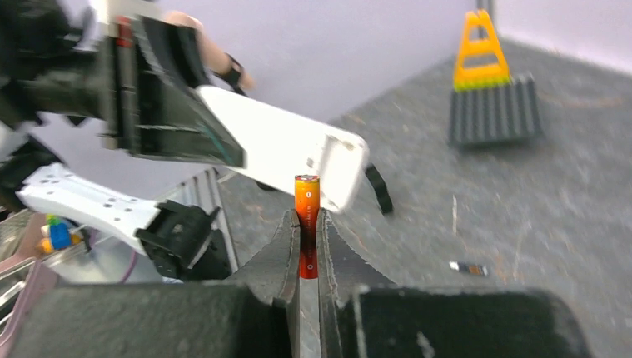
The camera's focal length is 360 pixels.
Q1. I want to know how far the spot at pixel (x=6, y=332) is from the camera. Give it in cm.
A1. 55.3 cm.

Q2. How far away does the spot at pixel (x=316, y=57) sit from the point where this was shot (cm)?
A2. 75.3 cm.

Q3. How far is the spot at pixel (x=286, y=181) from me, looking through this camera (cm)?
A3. 24.7 cm.

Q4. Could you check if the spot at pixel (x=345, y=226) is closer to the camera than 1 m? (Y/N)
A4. Y.

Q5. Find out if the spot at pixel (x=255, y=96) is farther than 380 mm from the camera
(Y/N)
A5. Y.

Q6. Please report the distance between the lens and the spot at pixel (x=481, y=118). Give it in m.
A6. 0.552 m.

